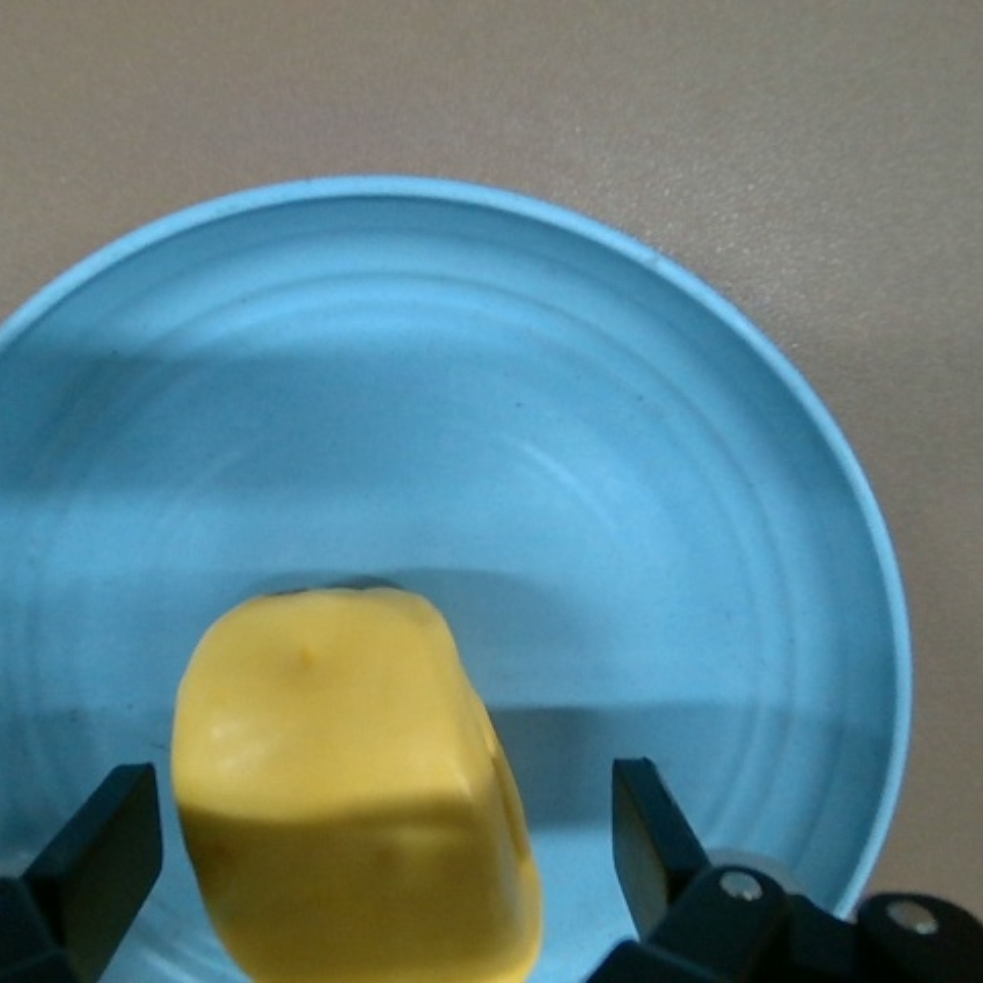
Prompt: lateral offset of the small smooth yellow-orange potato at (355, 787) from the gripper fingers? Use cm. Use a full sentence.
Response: The lateral shift required before the jaws line up with the small smooth yellow-orange potato at (355, 787) is 0.3 cm to the left.

